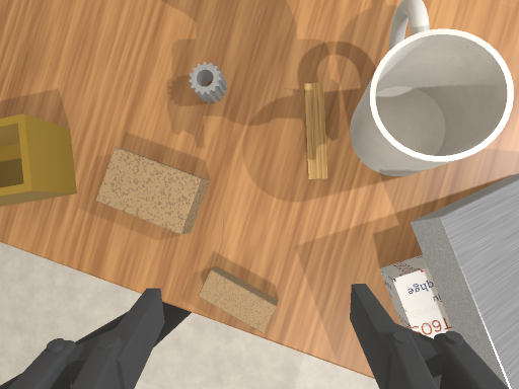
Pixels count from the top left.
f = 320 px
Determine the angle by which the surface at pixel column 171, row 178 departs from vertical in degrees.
90
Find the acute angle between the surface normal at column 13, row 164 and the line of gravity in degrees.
0
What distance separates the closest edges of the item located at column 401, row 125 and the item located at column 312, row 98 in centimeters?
1.9
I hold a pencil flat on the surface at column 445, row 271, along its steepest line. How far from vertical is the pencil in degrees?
32
